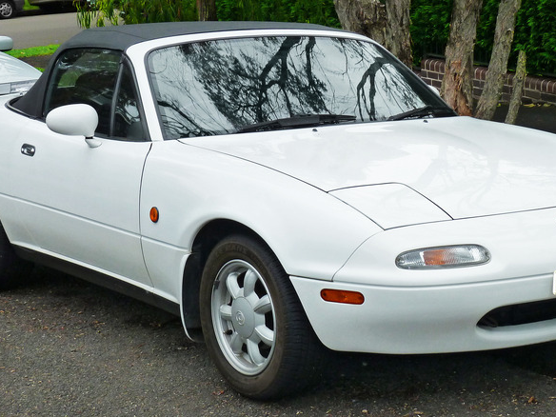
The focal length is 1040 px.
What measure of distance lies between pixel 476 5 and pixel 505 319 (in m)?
4.34

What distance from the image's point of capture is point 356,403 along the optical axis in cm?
414

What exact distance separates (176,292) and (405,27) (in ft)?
13.6

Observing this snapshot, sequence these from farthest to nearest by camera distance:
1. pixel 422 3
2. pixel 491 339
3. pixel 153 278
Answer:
pixel 422 3, pixel 153 278, pixel 491 339

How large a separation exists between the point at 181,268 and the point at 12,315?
1.57 metres

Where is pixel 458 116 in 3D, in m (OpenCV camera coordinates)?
(0.94, -0.48, 5.43)

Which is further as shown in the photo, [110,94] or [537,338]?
[110,94]

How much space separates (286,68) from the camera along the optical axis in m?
5.09

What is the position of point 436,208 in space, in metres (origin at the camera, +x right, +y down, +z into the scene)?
(0.59, 0.00, 3.86)

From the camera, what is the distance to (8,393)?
4.43 meters

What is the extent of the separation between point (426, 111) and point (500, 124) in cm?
39

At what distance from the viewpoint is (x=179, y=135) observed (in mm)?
4702

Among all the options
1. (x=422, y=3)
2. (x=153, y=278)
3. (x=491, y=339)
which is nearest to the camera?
(x=491, y=339)

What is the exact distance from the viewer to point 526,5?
11743mm

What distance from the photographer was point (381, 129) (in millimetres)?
4896

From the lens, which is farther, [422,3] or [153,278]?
[422,3]

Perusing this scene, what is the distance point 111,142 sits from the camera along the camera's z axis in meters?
4.90

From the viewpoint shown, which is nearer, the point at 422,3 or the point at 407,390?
the point at 407,390

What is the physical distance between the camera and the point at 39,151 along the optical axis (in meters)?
5.29

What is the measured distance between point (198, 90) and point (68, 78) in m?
1.06

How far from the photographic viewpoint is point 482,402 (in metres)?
4.10

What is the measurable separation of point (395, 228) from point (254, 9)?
10.3 meters

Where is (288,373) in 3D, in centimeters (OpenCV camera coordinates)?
(4, 63, 398)
